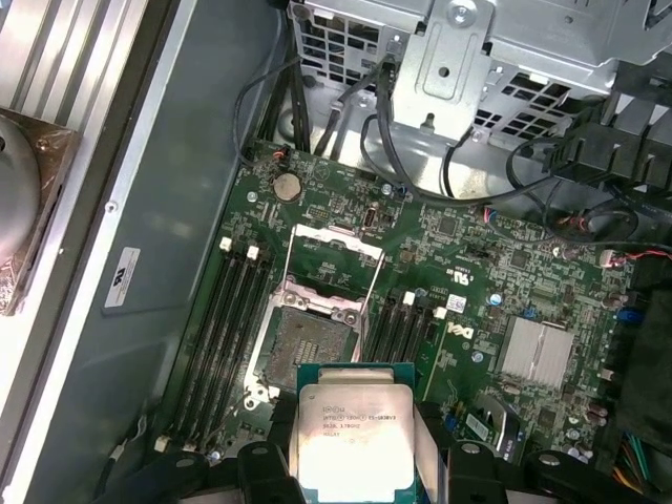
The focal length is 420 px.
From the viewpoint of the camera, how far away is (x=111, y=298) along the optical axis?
0.645ft

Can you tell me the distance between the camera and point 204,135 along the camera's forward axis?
0.24m

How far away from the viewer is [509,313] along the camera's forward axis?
306 millimetres

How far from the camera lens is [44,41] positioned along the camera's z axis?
34.5 centimetres

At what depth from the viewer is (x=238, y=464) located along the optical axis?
4.04 inches

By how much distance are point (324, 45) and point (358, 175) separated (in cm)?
9.2

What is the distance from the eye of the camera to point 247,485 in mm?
92

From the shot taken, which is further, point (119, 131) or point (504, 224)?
point (504, 224)

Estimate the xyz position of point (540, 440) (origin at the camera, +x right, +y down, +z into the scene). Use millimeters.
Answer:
(150, 134, 300)

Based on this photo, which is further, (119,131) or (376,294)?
(376,294)

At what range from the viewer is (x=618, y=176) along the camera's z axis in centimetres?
23.8

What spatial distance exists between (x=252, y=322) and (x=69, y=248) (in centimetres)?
16.0

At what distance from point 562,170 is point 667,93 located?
6.4cm

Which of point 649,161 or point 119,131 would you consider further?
point 649,161

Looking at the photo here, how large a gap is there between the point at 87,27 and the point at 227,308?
266 mm

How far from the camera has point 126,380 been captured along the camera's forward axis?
244mm

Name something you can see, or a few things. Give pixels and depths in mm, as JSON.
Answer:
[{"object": "socket", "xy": [310, 351], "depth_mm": 303}, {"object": "cover", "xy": [333, 235], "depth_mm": 311}]

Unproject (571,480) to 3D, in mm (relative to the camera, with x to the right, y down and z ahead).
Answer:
(56, 53, 97)
